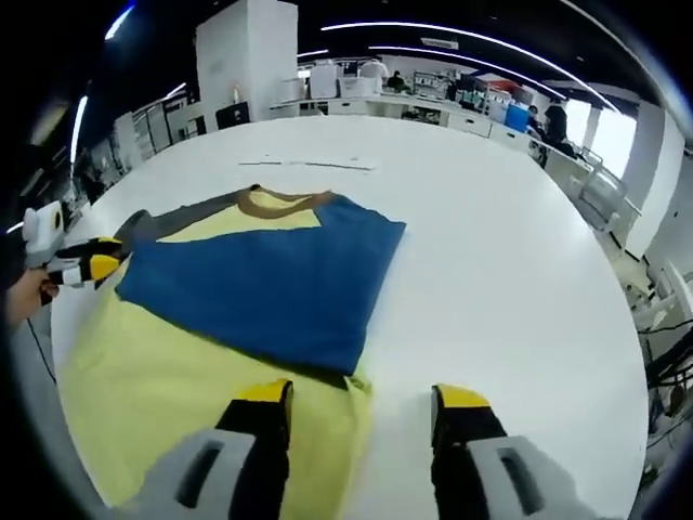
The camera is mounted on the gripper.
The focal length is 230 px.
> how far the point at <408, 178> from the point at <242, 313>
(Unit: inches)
Estimated: 11.6 in.
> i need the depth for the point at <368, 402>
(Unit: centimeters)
The point at <368, 402> sits about 12.0 cm away.
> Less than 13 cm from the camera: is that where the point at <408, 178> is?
no
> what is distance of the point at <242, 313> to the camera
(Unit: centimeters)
15.6 cm.
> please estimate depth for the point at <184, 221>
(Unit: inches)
Maybe 9.8 in.
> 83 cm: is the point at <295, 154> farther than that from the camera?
no
